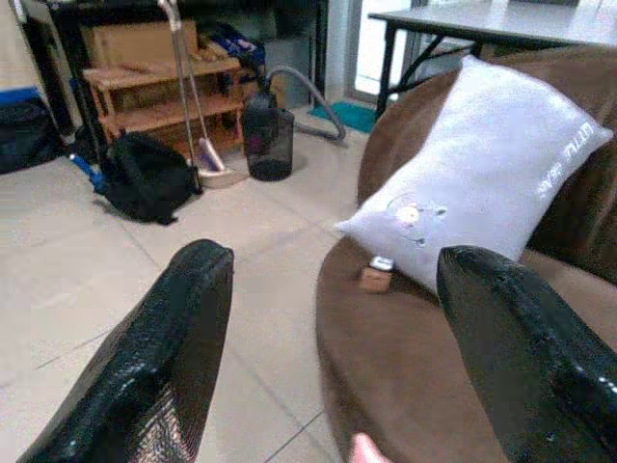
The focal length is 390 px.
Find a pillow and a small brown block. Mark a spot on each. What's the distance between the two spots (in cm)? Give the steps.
Pillow: at (506, 140), depth ≈ 59.0 cm
Small brown block: at (376, 280), depth ≈ 62.3 cm
Offset across the image ≈ 28.9 cm
Depth offset = 62.3 - 59.0 = 3.3 cm
Total distance = √(offset across the image² + depth offset²) = √(28.9² + 3.3²) = 29.1 cm
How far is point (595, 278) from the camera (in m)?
0.703
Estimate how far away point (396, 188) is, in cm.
61.0
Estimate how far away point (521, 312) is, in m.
0.068
